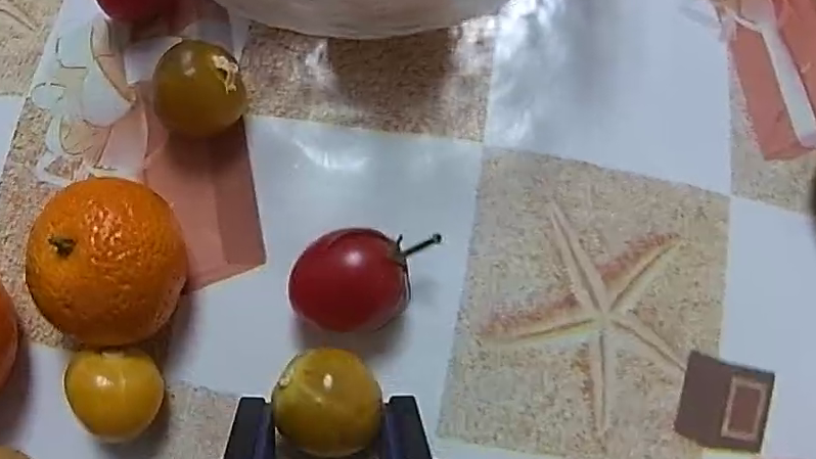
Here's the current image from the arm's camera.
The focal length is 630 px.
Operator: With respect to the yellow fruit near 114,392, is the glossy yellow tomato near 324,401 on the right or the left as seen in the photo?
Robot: right
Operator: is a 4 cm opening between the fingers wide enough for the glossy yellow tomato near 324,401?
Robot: yes
